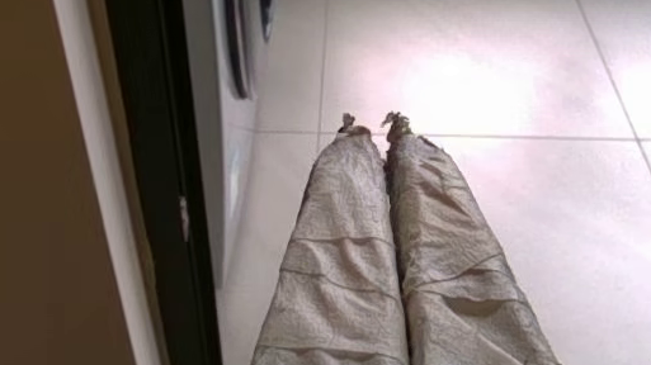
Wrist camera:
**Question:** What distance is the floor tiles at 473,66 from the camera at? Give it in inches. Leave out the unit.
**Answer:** 64.6

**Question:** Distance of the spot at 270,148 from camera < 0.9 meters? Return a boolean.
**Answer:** False

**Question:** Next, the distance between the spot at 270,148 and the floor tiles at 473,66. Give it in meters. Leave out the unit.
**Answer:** 0.467

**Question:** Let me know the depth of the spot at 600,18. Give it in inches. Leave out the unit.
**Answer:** 69.8

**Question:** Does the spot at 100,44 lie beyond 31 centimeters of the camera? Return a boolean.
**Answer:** True

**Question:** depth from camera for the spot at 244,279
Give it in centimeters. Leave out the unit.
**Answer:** 122.0

